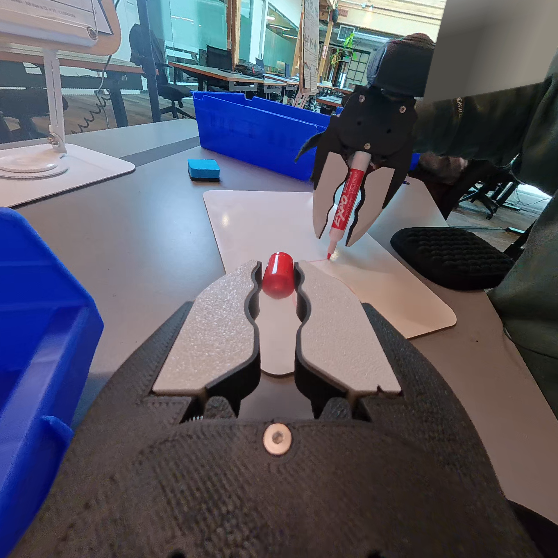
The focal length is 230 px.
Input: What margin of depth does pixel column 534, row 199 have over pixel column 450, row 180? Report lengths in centimeters.
Output: 256.0 cm.
Input: how far is it pixel column 55, row 460 to pixel column 450, row 180
Report lengths in centimeters.
Output: roughly 117.3 cm
Input: Depth-wise, which is further back, pixel column 247, row 143 or pixel column 55, row 460?
Output: Pixel column 247, row 143 sits farther back.
Input: dist pixel column 189, row 334 to pixel column 514, row 342? Report lengths in centimeters.
Output: Looks like 32.0 cm.
Input: Give me the depth of pixel column 189, row 334. Report lengths in centimeters.
Output: Roughly 8.0 cm from the viewpoint.
Input: Can you tell how far pixel column 514, row 342 is from the camera? Report lengths in centimeters.
Output: Approximately 24.1 cm.
Input: Guess how far pixel column 135, row 39 is from the lens. Report lengths in centimeters.
Output: The depth is 292.4 cm.
Input: What is the distance between pixel column 534, row 199 and pixel column 247, row 143, measured point to point? Report lengths in centimeters.
Output: It's about 491.0 cm.
